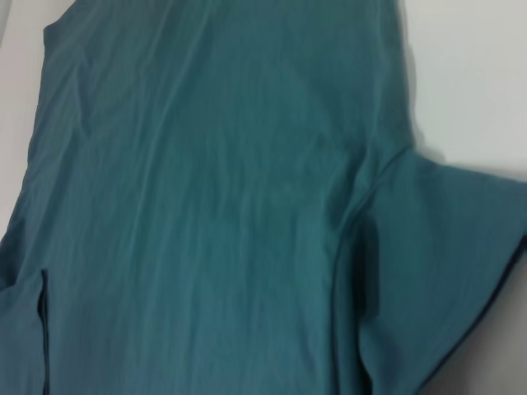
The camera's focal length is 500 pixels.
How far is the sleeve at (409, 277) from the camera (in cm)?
23.5
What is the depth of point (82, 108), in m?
0.580
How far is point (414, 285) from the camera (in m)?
0.228
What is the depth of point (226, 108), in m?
0.377
